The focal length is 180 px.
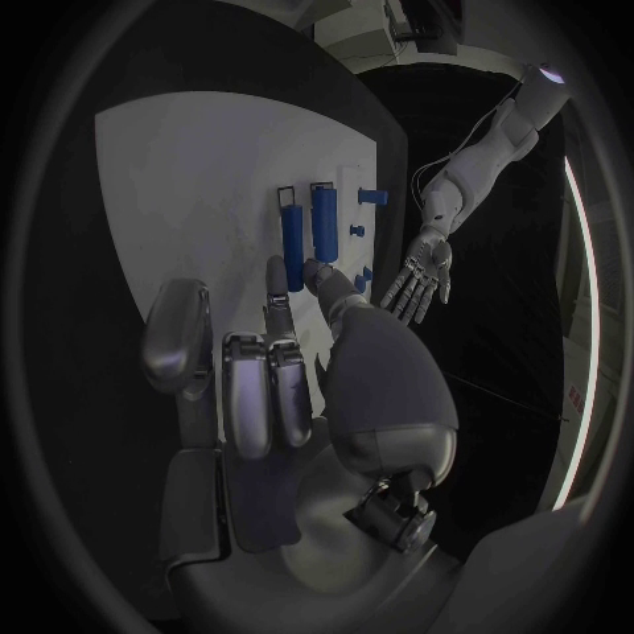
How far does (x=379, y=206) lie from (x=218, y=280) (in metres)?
0.361

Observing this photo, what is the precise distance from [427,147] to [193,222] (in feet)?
4.470

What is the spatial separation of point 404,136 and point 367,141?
37.9cm

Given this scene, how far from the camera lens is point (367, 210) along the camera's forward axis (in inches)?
11.27

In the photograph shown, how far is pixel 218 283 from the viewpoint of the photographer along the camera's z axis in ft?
0.389

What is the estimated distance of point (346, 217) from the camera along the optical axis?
0.230m

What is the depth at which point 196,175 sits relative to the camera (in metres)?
0.085

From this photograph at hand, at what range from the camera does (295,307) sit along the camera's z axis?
7.68 inches

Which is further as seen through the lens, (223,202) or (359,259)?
(359,259)

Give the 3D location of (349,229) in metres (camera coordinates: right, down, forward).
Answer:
(0.052, -0.102, 0.244)

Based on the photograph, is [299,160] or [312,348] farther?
[312,348]

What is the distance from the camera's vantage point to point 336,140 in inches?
7.16

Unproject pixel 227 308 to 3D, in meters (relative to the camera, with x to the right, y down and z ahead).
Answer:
(-0.067, -0.005, 0.129)

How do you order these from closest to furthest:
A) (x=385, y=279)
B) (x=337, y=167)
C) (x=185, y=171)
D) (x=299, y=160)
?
(x=185, y=171) < (x=299, y=160) < (x=337, y=167) < (x=385, y=279)

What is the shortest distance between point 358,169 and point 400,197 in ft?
1.210

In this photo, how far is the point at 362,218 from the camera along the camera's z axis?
0.273m

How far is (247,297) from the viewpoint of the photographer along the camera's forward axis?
0.470 feet

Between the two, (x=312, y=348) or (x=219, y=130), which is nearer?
(x=219, y=130)

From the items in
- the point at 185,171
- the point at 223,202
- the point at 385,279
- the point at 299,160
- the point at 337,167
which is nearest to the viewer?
the point at 185,171

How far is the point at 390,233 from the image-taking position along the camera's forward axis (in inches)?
18.10

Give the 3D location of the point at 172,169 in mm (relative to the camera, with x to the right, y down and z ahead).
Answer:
(-84, -70, 72)

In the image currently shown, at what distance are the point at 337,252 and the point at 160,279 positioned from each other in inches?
6.22

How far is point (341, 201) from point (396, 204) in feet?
1.217
